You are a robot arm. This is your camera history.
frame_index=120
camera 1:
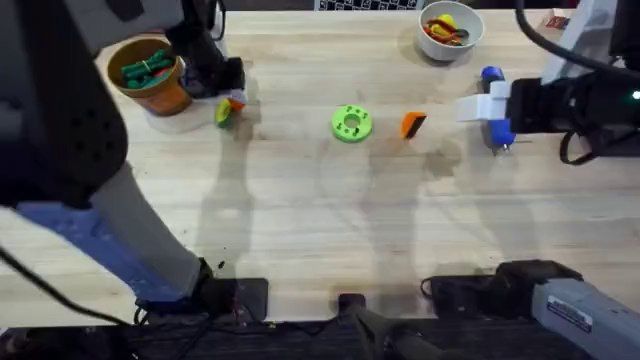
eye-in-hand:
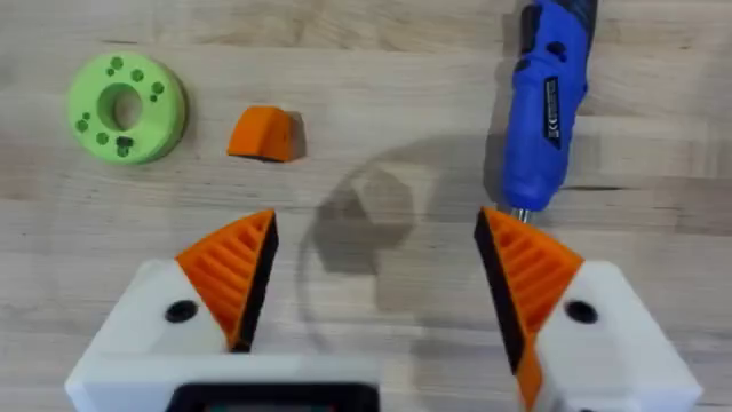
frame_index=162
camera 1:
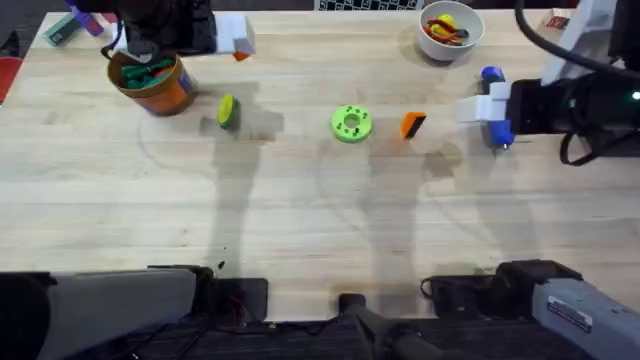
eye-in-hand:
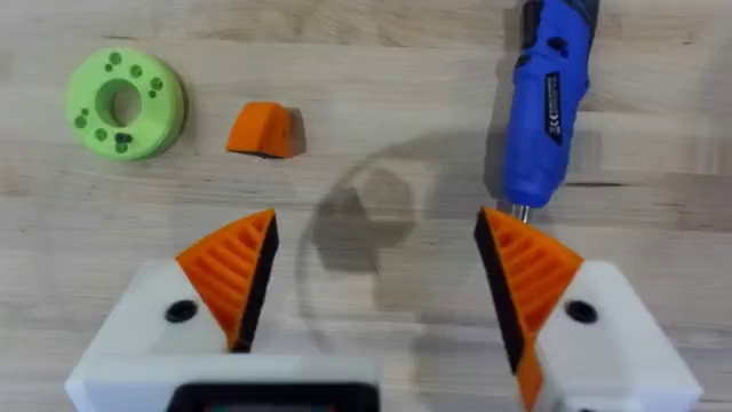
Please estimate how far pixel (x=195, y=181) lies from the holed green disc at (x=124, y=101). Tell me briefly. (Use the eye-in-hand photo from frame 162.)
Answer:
It comes to 8.8 centimetres.
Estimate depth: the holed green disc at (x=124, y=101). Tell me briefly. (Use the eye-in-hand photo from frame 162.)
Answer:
Looks like 34.8 centimetres.
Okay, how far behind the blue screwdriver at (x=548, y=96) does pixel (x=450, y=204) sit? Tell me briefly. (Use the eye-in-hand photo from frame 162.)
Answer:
Something like 4.9 centimetres.
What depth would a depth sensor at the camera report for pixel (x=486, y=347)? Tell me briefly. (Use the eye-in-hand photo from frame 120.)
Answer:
I'd estimate 34.8 centimetres.
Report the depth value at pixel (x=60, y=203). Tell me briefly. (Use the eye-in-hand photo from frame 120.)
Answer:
Roughly 35.7 centimetres.
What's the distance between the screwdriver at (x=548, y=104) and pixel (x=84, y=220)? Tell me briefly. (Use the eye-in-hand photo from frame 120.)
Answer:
Just about 38.5 centimetres.
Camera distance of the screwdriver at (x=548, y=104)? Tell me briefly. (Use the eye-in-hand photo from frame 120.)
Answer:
Roughly 29.6 centimetres.
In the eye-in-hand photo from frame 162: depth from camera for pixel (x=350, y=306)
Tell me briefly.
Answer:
35.1 centimetres, roughly.
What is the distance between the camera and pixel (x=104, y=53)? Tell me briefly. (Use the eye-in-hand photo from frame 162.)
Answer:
I'd say 32.7 centimetres.
